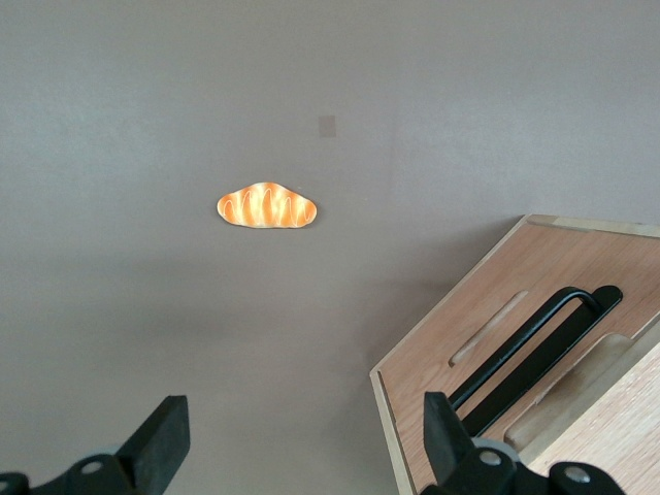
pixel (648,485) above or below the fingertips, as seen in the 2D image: below
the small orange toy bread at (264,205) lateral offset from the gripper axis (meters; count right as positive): -0.08
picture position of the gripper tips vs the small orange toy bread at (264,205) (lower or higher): lower
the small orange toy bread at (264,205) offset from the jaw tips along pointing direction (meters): 0.40
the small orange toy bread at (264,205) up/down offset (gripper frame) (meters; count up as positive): 0.05
